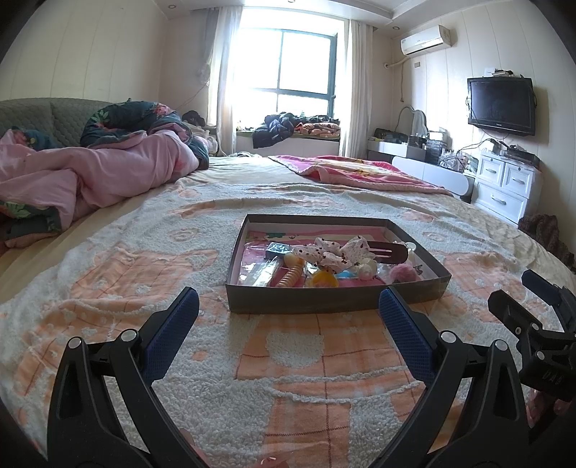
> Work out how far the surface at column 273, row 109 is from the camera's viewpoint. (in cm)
301.2
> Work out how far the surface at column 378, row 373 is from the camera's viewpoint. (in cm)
15.7
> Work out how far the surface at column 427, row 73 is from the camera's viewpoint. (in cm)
184.0
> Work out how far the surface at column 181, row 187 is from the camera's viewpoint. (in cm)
72.1
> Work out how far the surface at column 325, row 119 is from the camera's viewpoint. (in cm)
291.7
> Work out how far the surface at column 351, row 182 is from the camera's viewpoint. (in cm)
84.8
